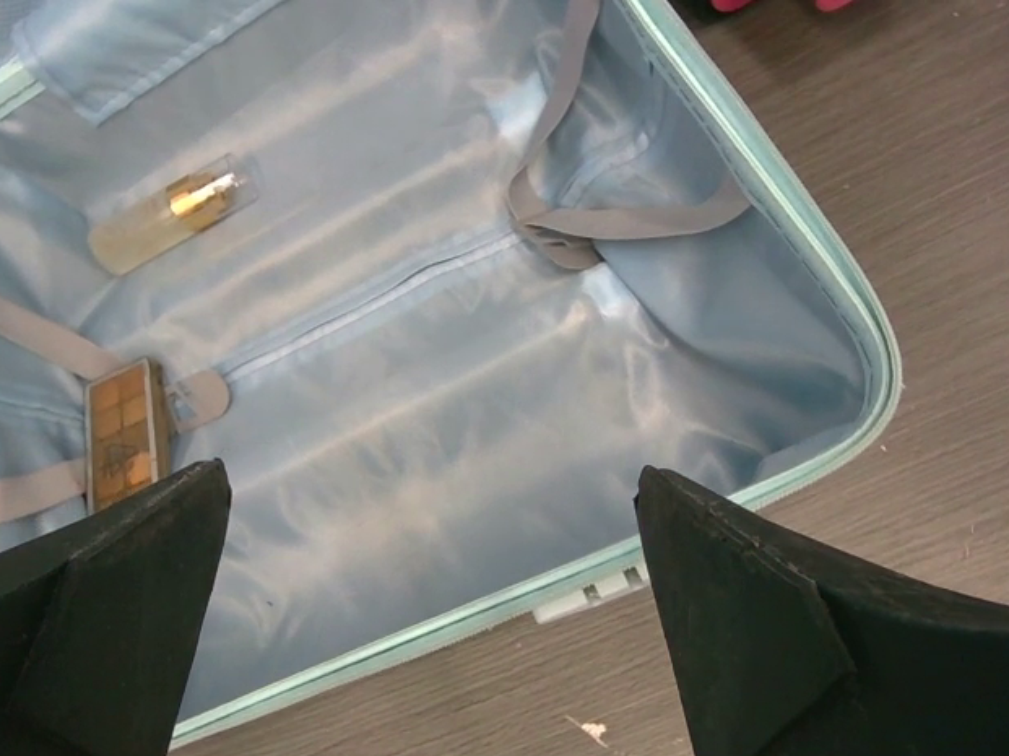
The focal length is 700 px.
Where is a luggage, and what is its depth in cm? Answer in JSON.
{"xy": [527, 296], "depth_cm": 40.0}
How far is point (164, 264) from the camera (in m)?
0.485
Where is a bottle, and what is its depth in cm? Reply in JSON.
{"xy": [207, 194], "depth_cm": 48.3}
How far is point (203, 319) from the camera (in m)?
0.464
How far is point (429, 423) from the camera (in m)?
0.399
